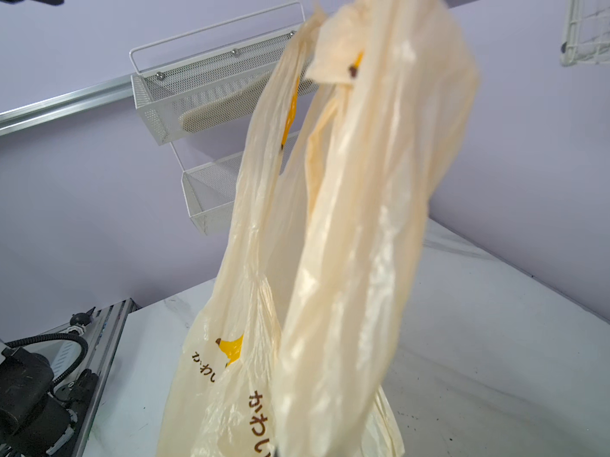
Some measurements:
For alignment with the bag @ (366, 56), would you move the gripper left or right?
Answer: My answer: right.
